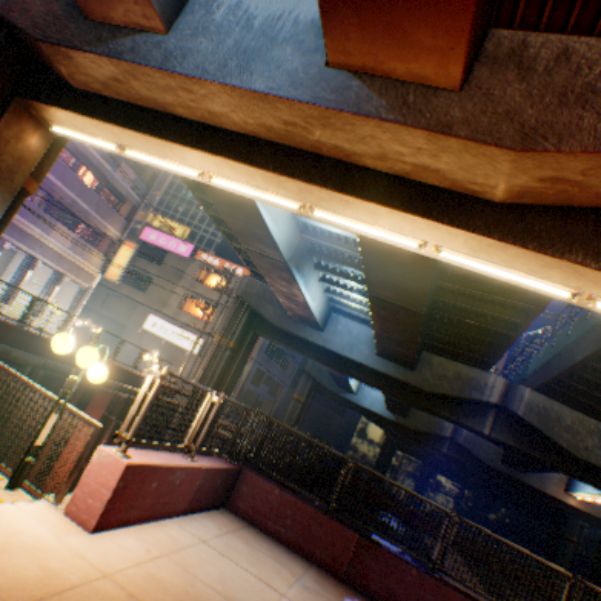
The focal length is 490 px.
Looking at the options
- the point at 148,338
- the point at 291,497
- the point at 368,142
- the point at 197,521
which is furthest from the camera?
the point at 148,338

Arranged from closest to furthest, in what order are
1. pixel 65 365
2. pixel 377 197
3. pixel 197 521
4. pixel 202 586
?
pixel 202 586, pixel 377 197, pixel 197 521, pixel 65 365

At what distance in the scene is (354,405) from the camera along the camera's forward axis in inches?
2162

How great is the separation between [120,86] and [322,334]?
69.5 ft

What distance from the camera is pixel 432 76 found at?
23.8 feet

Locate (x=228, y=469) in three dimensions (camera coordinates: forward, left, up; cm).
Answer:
(1046, 156, -349)

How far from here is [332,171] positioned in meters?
8.84

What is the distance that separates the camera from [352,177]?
8730 mm

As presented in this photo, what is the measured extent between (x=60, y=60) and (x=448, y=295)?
15.5 m

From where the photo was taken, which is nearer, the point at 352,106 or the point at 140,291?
the point at 352,106

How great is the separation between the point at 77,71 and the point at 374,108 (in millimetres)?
6739

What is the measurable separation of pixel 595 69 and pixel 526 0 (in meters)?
1.52

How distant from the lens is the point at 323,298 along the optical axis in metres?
26.9

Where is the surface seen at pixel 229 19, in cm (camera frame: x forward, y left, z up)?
(856, 131, 517)

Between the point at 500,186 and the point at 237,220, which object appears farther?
the point at 237,220

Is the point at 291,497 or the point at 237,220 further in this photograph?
the point at 237,220

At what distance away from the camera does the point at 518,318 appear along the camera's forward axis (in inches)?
752

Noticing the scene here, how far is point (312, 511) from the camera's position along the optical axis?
1093cm

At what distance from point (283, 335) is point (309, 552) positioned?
20.7m

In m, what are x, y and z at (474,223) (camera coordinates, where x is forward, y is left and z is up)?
(8.10, -2.73, 1.26)

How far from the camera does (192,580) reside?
6.53 metres

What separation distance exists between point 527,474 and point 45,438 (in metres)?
51.0

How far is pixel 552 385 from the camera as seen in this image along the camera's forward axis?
974 inches
